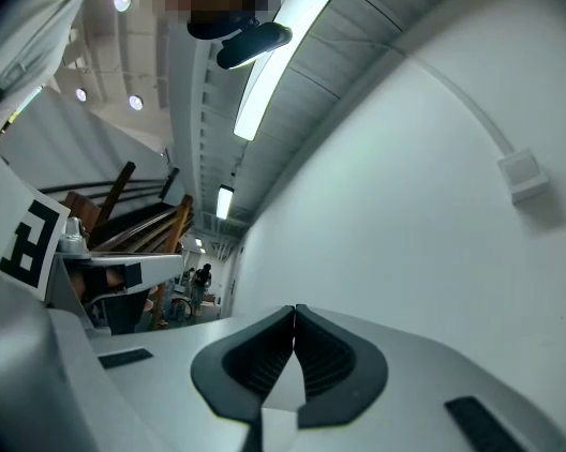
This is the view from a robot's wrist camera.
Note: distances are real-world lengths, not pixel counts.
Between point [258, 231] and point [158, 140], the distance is 5.04 m.
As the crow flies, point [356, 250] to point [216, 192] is 2.74 m.
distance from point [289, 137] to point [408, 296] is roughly 1.61 m
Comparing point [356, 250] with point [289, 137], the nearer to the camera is point [356, 250].
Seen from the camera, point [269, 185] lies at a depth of 2.30 m.
